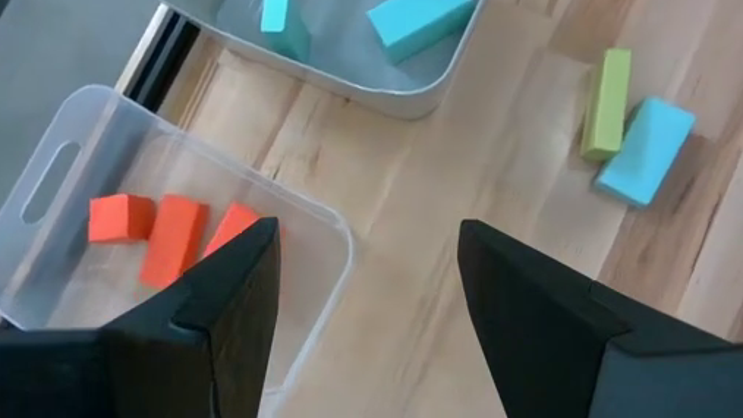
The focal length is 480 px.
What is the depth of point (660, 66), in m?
0.297
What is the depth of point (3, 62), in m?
1.488
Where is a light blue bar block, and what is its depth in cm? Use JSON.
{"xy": [285, 31], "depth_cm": 28.9}
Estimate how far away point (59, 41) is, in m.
1.462
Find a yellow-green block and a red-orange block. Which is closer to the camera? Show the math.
Yellow-green block: pixel (604, 125), depth ≈ 27.1 cm
Red-orange block: pixel (122, 213), depth ≈ 31.2 cm
Comparison: 27.1 < 31.2
Closer: yellow-green block
